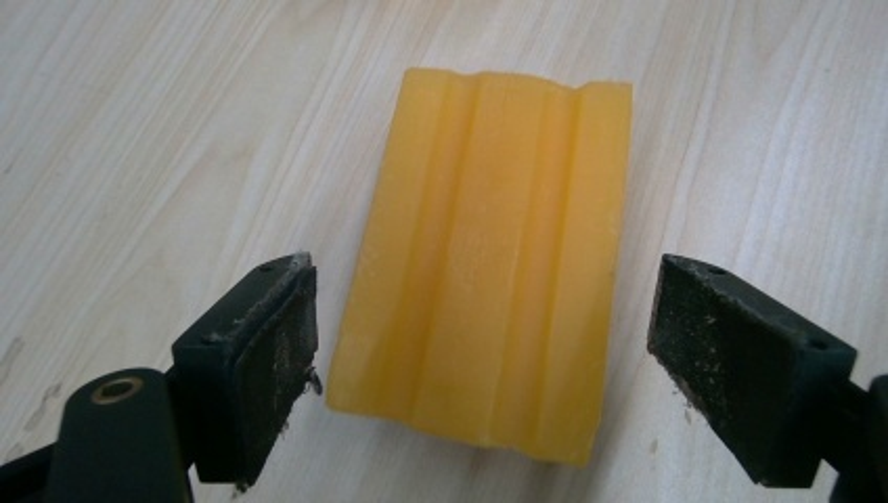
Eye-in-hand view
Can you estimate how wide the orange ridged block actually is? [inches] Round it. 3 inches
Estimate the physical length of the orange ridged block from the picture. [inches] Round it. 4 inches
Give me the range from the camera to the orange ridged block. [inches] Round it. 5 inches
